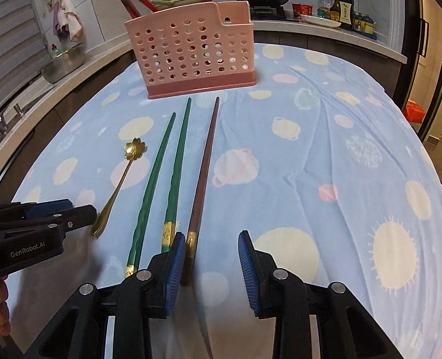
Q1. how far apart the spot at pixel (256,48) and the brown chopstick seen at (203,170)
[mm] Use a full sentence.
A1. A string stretched from the spot at pixel (256,48) to the brown chopstick seen at (203,170) would measure 387 mm.

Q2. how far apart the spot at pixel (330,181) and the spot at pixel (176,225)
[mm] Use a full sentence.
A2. A string stretched from the spot at pixel (330,181) to the spot at pixel (176,225) would measure 138 mm.

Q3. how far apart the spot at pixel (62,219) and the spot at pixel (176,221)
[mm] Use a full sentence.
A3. A string stretched from the spot at pixel (62,219) to the spot at pixel (176,221) would measure 93 mm.

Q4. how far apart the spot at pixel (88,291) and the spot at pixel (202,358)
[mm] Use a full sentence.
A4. A string stretched from the spot at pixel (88,291) to the spot at pixel (202,358) would measure 84 mm.

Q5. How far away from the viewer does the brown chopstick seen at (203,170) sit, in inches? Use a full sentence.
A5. The z-distance from the camera to the brown chopstick seen at (203,170) is 7.1 in.

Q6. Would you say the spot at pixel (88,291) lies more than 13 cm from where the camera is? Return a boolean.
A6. False

